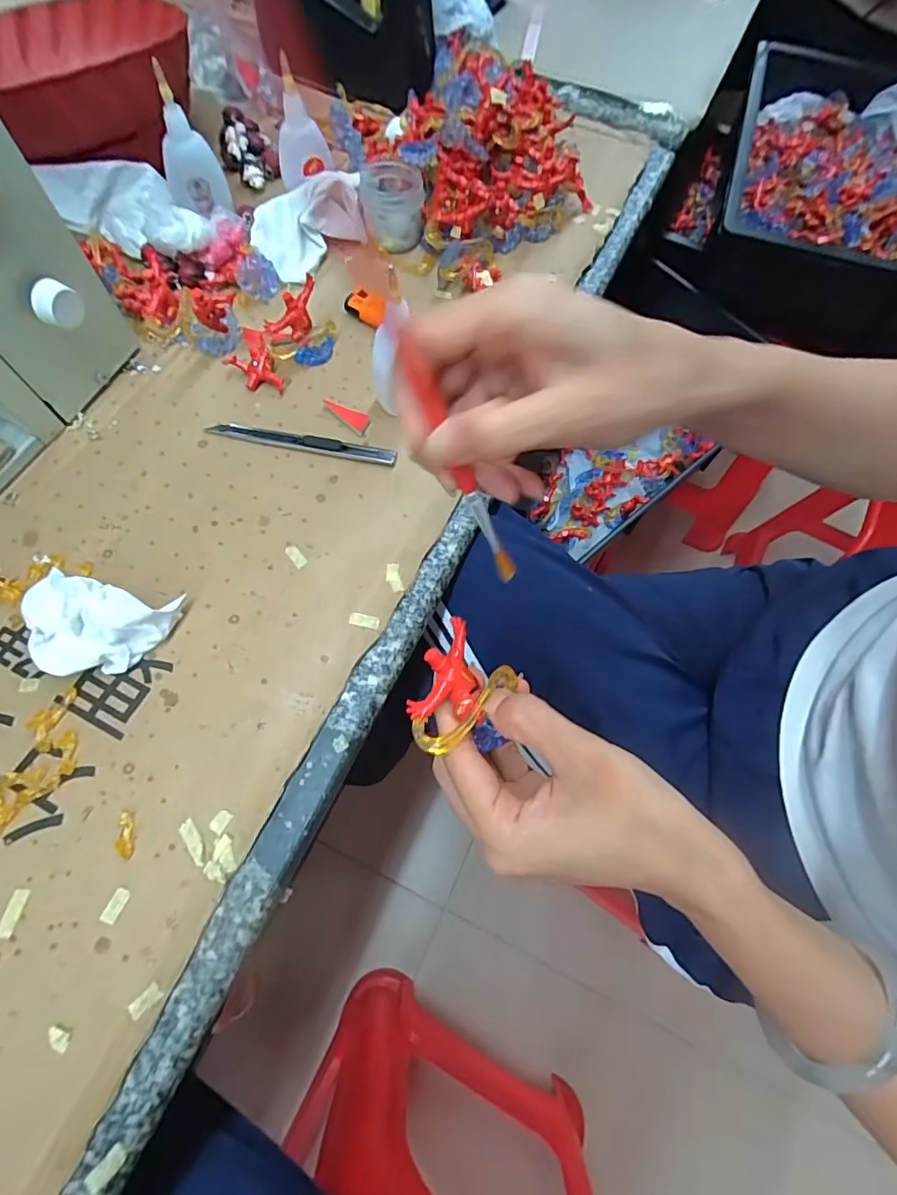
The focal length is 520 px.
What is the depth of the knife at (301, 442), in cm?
37.0
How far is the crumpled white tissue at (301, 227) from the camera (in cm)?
43.7
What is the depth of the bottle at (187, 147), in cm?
41.8
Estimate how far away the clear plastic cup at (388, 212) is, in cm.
44.2
